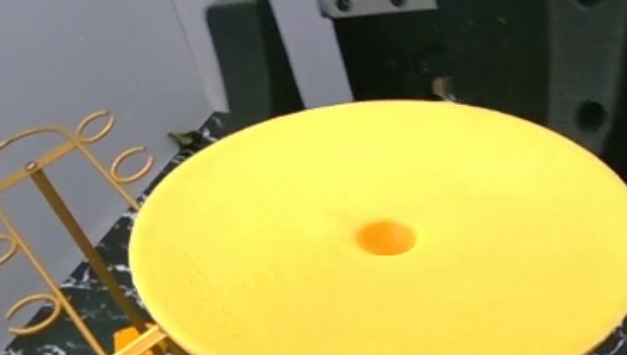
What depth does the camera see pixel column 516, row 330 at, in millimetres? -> I'd say 89 millimetres.
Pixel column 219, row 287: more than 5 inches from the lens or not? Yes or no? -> No.
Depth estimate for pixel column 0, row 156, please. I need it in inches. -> Somewhere near 35.8 inches.
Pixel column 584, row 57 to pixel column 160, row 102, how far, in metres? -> Roughly 0.997 metres.
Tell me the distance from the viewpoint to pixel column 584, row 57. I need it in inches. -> Maybe 7.8 inches.
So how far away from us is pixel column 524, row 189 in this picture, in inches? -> The depth is 4.5 inches.
